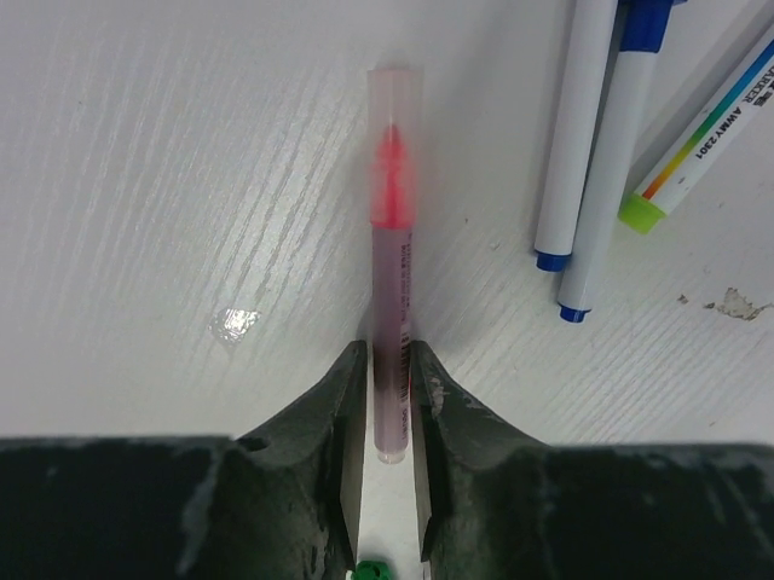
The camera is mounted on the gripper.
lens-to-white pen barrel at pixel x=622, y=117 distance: 11.3 cm
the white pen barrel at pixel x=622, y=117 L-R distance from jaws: 5.8 cm right
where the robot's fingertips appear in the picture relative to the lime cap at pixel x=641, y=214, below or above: below
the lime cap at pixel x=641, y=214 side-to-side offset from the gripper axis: 6.7 cm right
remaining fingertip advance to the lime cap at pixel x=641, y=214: 1.2 cm
